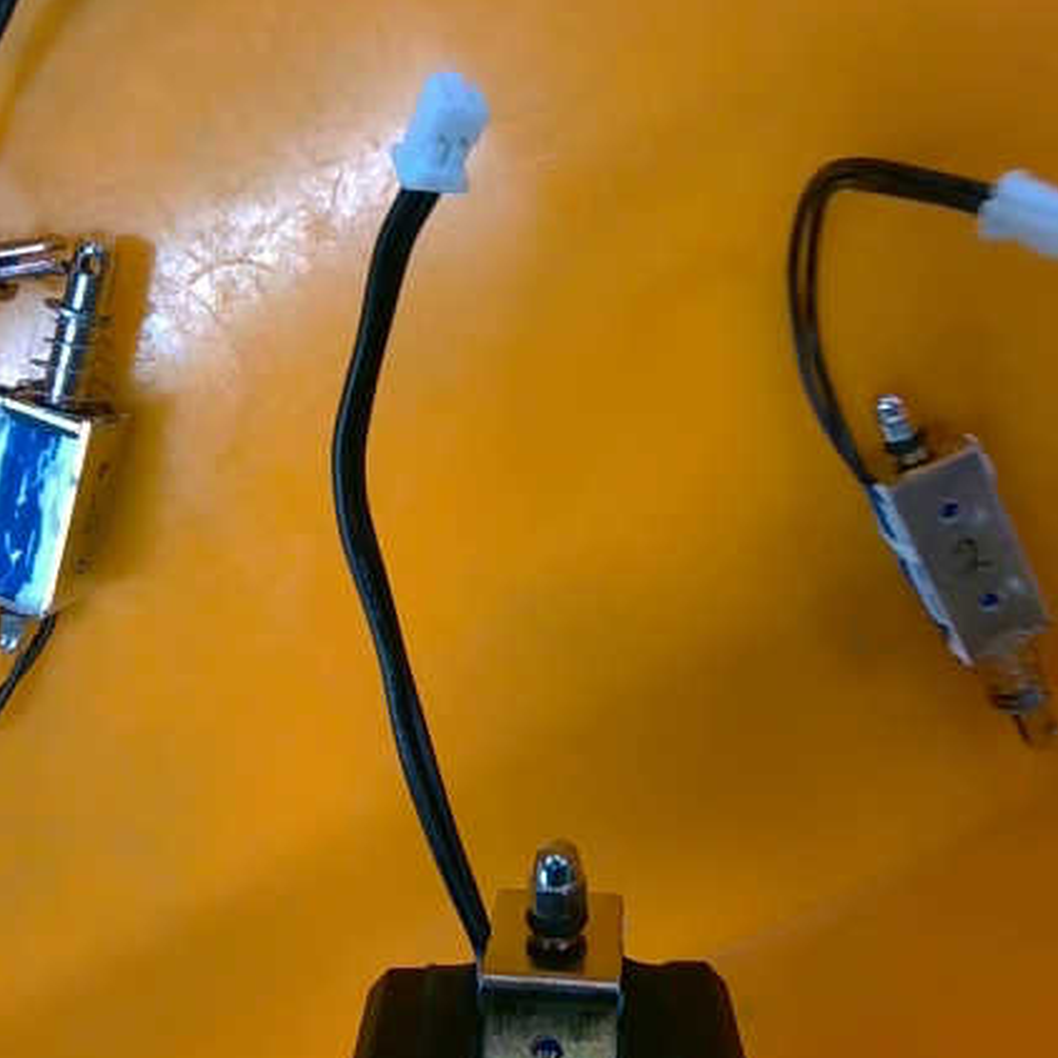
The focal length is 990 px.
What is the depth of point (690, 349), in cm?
14.1
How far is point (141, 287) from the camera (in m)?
0.14
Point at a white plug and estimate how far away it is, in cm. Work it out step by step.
Position in the image: (445, 121)
Opposite edges: (424, 188), (458, 72)
Size in pixels = sqrt((458 - 424)^2 + (188 - 72)^2) = 121 px
Real size ≈ 1.6 cm
Depth = focal length * real size / size in pixels = 990 * 1.6 / 121 = 13.1 cm
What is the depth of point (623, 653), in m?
0.16
